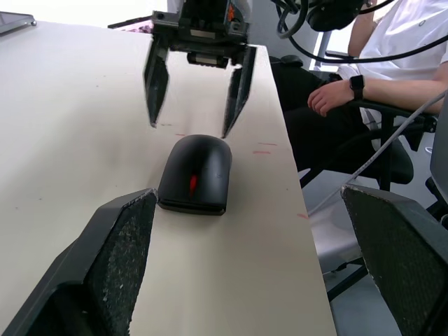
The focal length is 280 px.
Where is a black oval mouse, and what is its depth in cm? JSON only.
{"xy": [193, 187], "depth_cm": 22.6}
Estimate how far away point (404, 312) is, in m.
0.070
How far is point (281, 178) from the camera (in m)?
0.278
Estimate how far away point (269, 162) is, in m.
0.299
